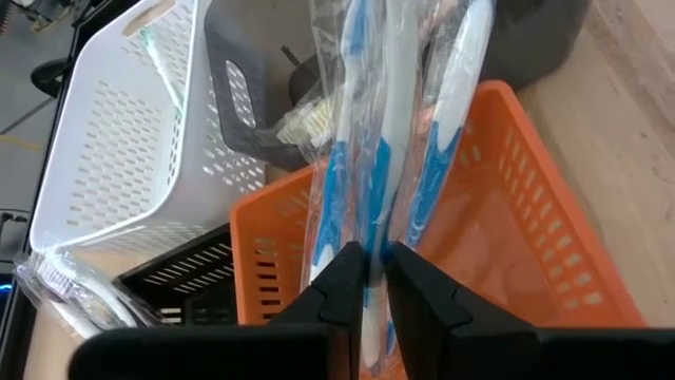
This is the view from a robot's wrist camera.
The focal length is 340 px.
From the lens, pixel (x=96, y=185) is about 10.7 inches away.
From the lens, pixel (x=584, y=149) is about 6.6 inches away.
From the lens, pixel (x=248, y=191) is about 9.1 inches away.
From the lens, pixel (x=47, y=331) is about 13.1 inches away.
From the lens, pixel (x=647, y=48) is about 6.7 inches away.
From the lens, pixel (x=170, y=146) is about 13.0 inches away.
